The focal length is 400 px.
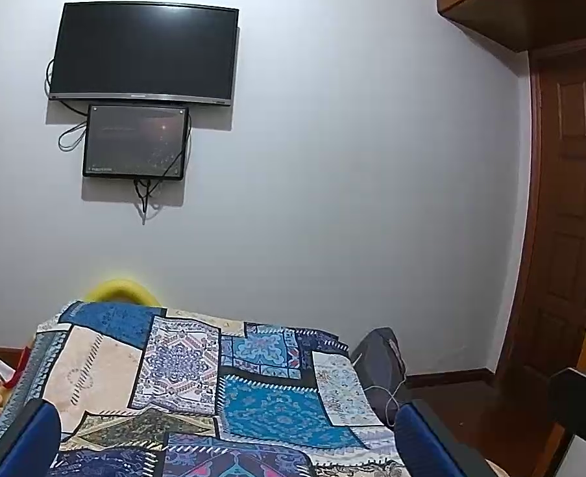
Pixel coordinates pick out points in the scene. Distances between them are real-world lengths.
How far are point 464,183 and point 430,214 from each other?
29.1 cm

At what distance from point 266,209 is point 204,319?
77.6 cm

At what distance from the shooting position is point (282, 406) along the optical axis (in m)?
0.769

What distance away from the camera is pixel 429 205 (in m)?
1.928

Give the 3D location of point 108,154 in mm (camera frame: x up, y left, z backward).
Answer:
(336, 689, -1383)

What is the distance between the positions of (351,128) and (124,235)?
3.564 feet

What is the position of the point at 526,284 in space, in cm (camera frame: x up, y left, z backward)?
(-21.2, -135.8, -200.4)

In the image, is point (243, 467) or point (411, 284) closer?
point (243, 467)

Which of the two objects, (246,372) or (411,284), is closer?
(246,372)

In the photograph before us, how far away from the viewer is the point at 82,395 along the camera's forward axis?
2.016 ft

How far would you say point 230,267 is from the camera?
65.40 inches

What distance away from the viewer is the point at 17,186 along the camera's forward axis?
1342 millimetres

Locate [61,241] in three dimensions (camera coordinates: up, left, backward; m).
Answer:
(0.009, 0.934, -1.428)

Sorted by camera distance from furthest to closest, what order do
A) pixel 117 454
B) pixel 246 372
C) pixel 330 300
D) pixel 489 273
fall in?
pixel 489 273 > pixel 330 300 > pixel 246 372 > pixel 117 454

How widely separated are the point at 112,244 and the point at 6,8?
1.234 m

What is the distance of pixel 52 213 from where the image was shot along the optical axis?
1.405 meters

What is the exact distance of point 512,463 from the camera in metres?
1.388

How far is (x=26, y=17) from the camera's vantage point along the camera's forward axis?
125.6cm

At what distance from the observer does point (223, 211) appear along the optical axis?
1.624 metres

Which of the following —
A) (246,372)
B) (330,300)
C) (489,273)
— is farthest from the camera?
(489,273)

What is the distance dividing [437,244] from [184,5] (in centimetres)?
161.9

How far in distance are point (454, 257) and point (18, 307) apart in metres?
2.137

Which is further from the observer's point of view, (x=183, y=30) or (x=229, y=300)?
(x=229, y=300)
